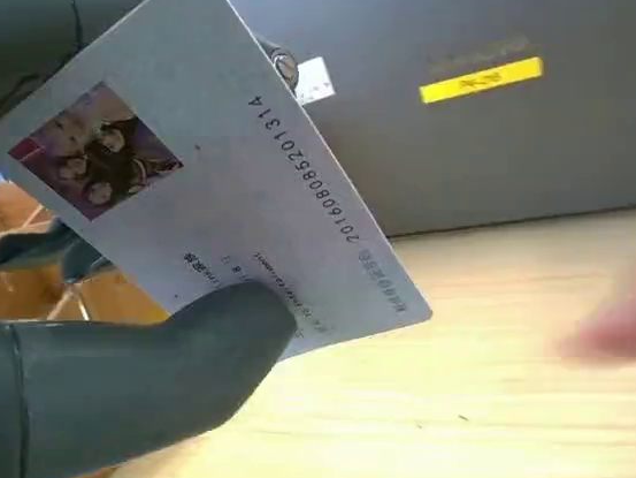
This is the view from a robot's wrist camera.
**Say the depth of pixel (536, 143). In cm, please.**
Roughly 35.1 centimeters.

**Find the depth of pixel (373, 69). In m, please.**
About 0.357 meters from the camera.

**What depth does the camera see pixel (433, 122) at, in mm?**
That's 364 millimeters.

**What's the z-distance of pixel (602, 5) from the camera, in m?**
I'd say 0.303 meters.

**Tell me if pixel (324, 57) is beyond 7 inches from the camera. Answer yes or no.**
Yes

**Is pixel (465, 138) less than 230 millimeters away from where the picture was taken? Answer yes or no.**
No

